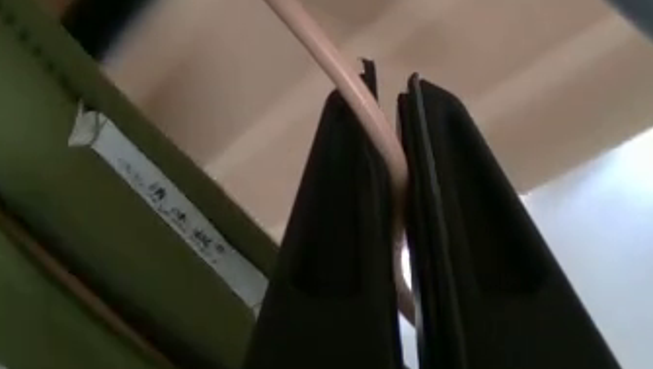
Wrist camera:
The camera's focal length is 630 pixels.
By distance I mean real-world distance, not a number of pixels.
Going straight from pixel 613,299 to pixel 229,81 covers 51.8 centimetres.
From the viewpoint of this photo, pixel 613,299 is 76.4 centimetres away.
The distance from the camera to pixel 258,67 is 63.6 centimetres.
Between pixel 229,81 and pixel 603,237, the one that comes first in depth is pixel 229,81.
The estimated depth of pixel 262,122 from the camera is 73.0 centimetres.
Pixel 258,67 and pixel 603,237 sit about 47.1 centimetres from each other.
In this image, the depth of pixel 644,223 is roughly 74.6 centimetres.
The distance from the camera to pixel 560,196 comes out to 82.4 centimetres.
